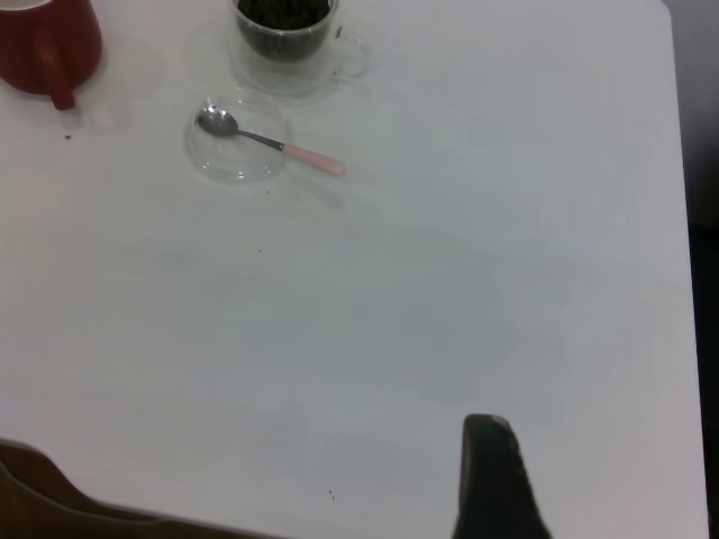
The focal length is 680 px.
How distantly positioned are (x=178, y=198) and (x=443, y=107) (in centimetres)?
24.6

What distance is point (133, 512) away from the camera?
42.8 centimetres

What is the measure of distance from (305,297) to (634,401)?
249 millimetres

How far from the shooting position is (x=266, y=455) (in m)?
0.452

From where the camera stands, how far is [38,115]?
0.563 m

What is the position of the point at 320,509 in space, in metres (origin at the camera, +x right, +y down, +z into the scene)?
(-0.021, 0.149, 0.439)

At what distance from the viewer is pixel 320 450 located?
45.6cm

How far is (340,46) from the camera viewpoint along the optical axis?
633mm

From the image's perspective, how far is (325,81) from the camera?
0.611 m

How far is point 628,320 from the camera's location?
0.525 m

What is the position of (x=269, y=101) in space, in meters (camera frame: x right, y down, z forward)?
(-0.073, -0.151, 0.593)

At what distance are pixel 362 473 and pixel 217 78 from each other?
0.360m

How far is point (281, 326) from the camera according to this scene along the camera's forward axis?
19.51 inches

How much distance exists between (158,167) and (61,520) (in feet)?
0.885

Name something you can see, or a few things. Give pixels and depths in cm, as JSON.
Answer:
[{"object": "spoon", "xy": [312, 158], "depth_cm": 56.8}]

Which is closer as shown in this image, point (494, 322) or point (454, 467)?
point (454, 467)

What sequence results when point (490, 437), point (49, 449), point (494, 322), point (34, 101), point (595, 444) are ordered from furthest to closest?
point (34, 101) > point (494, 322) > point (595, 444) > point (49, 449) > point (490, 437)
